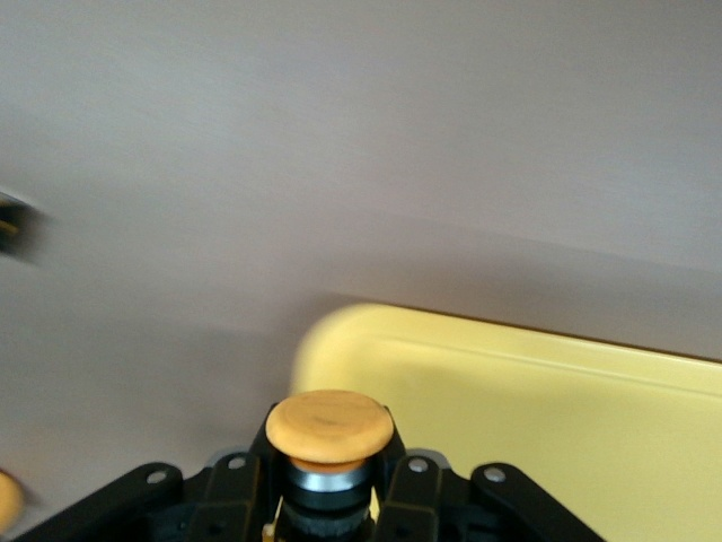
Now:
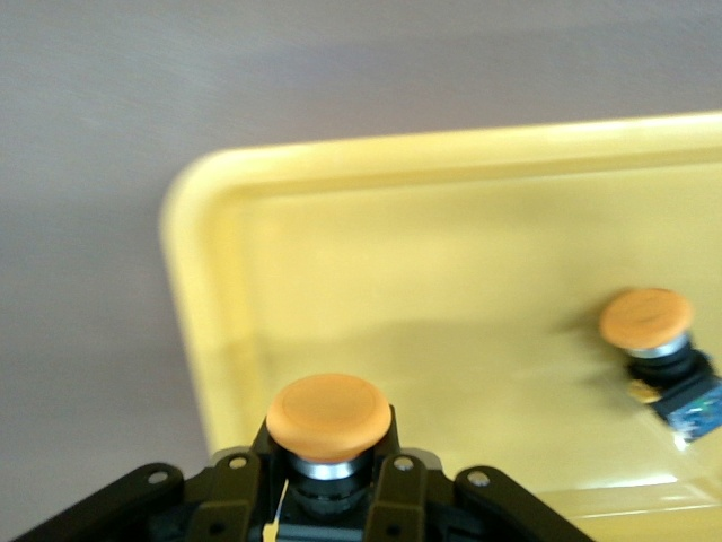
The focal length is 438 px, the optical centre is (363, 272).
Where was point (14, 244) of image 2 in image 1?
[157, 318]
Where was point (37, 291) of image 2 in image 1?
[160, 363]
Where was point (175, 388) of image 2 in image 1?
hidden
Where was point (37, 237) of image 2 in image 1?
[179, 318]
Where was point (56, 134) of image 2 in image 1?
[231, 241]
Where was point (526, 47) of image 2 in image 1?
[648, 273]
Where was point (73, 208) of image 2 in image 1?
[220, 302]
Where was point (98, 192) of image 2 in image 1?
[247, 295]
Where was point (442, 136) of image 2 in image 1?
[573, 340]
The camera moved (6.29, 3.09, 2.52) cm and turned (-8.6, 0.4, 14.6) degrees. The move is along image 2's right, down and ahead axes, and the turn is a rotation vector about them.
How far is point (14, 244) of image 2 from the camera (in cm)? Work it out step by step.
Match in image 1: (157, 318)
Lens distortion: small
With the camera's turn undone = (157, 318) rotated by (8.6, -0.4, -14.6) degrees = (166, 303)
Disparity in x = 166 - 14 = 152 px
Pixels from centre = 166 - 363 = -197 px
Depth = (focal length * move right - pixels from centre * move ahead) / disparity = (438 * 6.29 - (-197) * 2.52) / 152 = (2755.02 - (-496.44)) / 152 = 3251.46 / 152 = 21.4 cm
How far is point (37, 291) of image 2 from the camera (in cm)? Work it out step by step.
Match in image 1: (160, 363)
Lens distortion: small
With the camera's turn undone = (160, 363) rotated by (8.6, -0.4, -14.6) degrees = (183, 344)
Disparity in x = 183 - 37 = 146 px
Pixels from centre = 183 - 363 = -180 px
Depth = (focal length * move right - pixels from centre * move ahead) / disparity = (438 * 6.29 - (-180) * 2.52) / 146 = (2755.02 - (-453.6)) / 146 = 3208.62 / 146 = 22.0 cm
